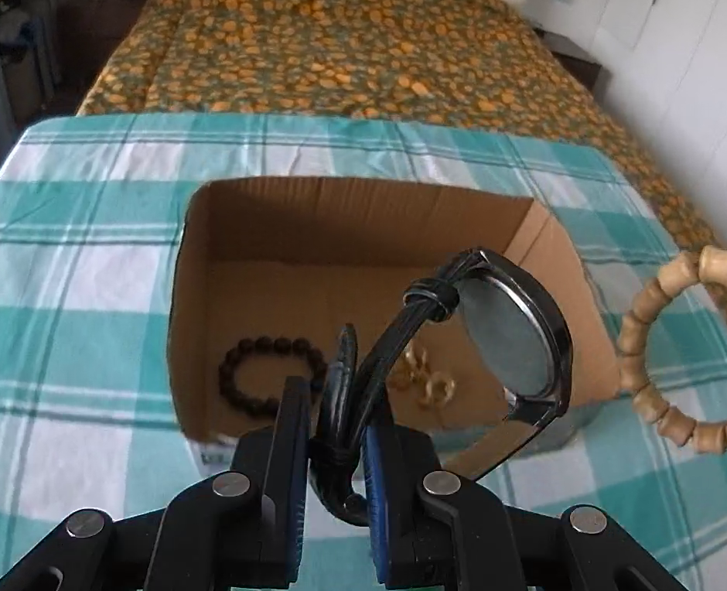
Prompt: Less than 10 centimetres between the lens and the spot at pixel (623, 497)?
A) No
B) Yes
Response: A

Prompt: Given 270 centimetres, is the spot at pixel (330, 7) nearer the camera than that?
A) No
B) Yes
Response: B

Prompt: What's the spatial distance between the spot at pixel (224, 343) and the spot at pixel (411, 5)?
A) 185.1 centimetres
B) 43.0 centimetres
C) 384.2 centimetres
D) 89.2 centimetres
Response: A

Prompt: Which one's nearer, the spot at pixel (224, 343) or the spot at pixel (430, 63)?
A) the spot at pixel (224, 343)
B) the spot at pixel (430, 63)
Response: A

